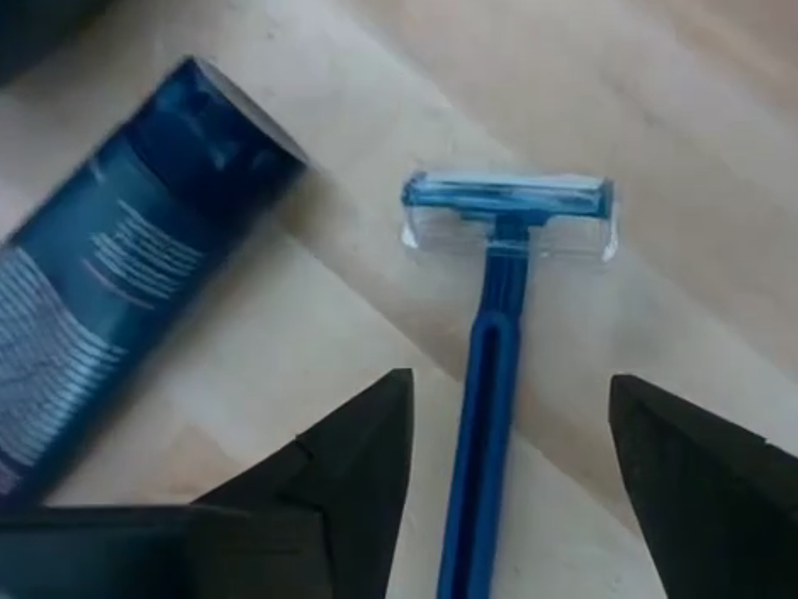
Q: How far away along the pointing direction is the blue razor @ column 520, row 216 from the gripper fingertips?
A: 1.3 cm.
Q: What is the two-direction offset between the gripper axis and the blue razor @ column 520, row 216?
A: Right by 0.1 cm and up by 3.3 cm.
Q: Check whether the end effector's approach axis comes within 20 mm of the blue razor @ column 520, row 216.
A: No.
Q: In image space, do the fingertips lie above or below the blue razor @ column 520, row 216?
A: Below.
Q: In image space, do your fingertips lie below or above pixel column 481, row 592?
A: Above.
